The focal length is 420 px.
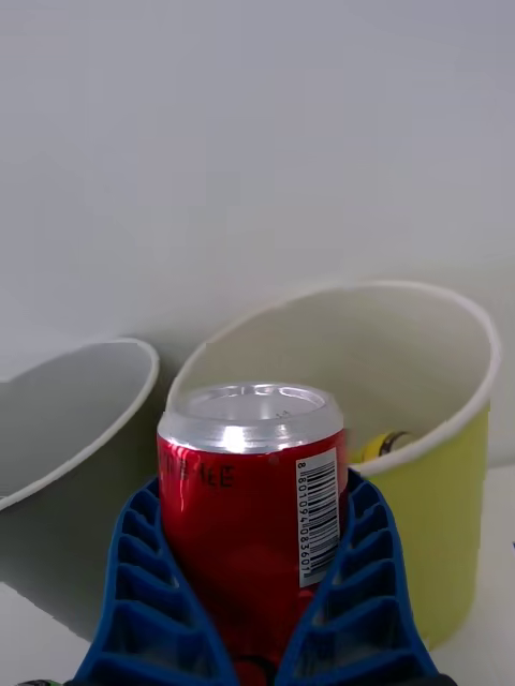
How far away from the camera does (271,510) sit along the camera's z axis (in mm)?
102

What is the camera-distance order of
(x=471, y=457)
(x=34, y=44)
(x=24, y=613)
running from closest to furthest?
(x=471, y=457) < (x=34, y=44) < (x=24, y=613)

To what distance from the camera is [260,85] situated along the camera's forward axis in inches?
11.92

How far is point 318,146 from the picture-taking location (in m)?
0.313

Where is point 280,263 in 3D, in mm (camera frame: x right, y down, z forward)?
(20, -67, 351)

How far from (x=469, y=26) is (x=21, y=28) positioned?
0.310m

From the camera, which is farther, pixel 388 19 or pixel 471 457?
pixel 388 19

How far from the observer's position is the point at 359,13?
0.912 ft

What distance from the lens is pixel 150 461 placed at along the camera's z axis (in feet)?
1.035

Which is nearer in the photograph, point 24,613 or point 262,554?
point 262,554

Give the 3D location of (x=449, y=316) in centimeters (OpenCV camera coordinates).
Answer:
(13.1, -1.9, 28.5)

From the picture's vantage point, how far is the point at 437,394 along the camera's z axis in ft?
1.078

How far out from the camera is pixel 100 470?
273mm

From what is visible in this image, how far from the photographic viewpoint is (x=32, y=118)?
32.8 centimetres

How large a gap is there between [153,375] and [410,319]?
20.0 centimetres

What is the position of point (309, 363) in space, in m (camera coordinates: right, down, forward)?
(0.048, 0.018, 0.375)

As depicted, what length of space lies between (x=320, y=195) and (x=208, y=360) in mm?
155

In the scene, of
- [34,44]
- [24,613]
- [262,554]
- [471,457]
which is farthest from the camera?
[24,613]

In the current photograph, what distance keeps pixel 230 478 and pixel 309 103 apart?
294 millimetres

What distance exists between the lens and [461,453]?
0.205m

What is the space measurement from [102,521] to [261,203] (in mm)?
263

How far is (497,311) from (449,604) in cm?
22.6

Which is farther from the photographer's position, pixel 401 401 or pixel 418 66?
pixel 401 401
